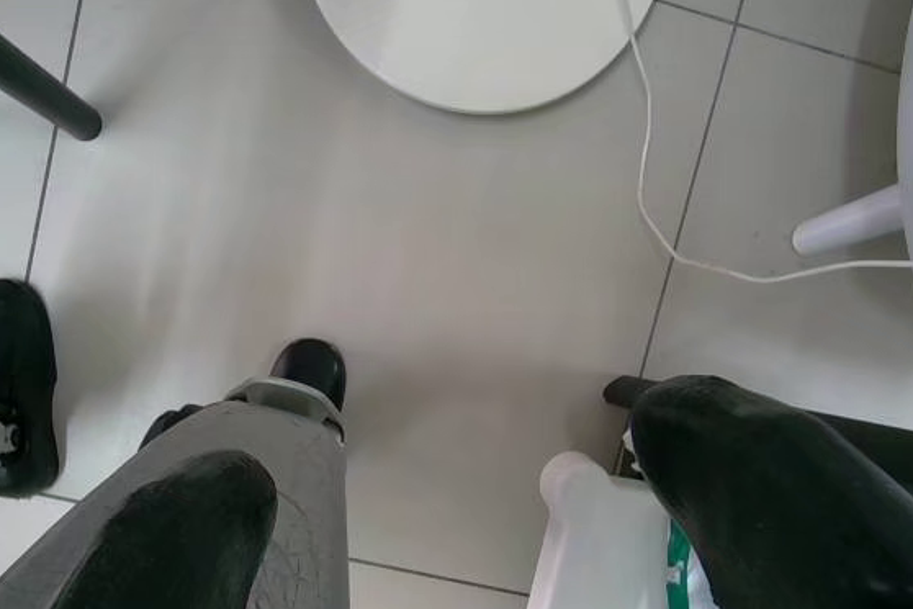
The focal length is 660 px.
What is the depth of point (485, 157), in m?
0.606
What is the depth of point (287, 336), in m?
0.604
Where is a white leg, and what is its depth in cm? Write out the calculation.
Pixel: (869, 216)
Edge pixels: (842, 206), (856, 243)
Apparent size = sqrt((856 - 842)^2 + (243 - 206)^2) = 40 px
Physical size: about 3.1 cm
Depth = focal length * physical size / apparent size = 660 * 3.1 / 40 = 51.1 cm
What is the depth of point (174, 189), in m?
0.589
